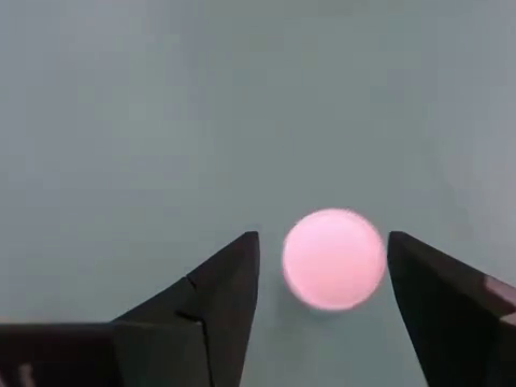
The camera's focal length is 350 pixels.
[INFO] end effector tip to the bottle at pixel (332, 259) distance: 0.017 m
